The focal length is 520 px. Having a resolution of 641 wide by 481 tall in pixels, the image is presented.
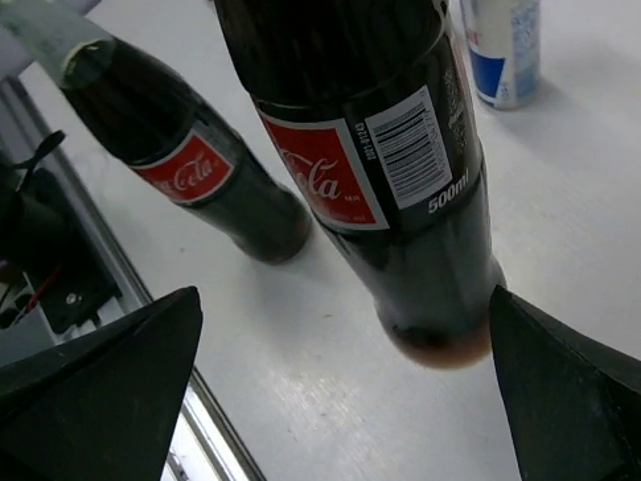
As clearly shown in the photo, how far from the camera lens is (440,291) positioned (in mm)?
190

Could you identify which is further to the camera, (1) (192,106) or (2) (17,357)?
(2) (17,357)

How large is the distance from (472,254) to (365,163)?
0.226ft

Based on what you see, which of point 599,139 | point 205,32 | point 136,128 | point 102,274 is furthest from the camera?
point 205,32

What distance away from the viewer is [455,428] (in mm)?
341

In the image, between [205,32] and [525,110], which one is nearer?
[525,110]

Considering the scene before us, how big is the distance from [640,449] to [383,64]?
0.289 feet

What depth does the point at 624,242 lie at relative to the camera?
34.2cm

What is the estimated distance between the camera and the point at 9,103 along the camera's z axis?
0.674 m

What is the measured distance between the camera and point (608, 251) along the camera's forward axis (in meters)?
0.344

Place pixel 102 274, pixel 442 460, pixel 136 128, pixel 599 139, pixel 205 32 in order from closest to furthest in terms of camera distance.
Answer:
1. pixel 136 128
2. pixel 442 460
3. pixel 599 139
4. pixel 102 274
5. pixel 205 32

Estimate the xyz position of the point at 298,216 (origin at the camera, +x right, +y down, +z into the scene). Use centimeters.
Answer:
(-1.8, -2.0, 42.5)

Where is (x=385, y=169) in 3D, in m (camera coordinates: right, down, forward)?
(0.017, -0.019, 0.136)

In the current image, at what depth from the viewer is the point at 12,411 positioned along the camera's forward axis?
7.5cm

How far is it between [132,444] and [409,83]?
0.099 m

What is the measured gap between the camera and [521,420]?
11.4cm

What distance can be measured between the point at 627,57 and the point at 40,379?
45.2 cm

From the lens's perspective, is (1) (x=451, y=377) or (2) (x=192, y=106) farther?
(1) (x=451, y=377)

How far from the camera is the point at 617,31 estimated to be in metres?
0.403

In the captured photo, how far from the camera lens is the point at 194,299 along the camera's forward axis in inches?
5.86

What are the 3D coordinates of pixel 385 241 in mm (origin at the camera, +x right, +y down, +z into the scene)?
(20, 0, 159)

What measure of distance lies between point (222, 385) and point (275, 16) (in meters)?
0.357

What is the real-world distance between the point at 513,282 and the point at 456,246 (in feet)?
0.702
